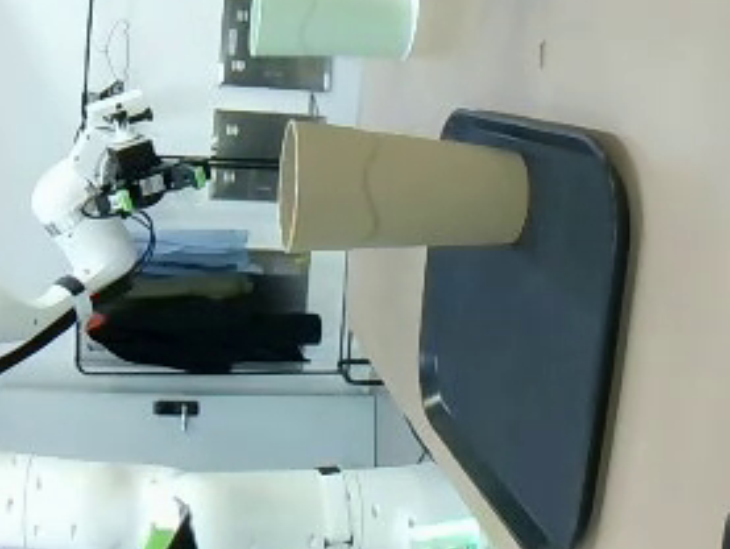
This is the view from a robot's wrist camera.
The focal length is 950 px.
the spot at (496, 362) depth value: 66.6 cm.
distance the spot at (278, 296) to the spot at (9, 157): 141.3 cm.
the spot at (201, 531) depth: 99.2 cm.
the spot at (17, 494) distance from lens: 99.6 cm.
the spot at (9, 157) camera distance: 410.0 cm.
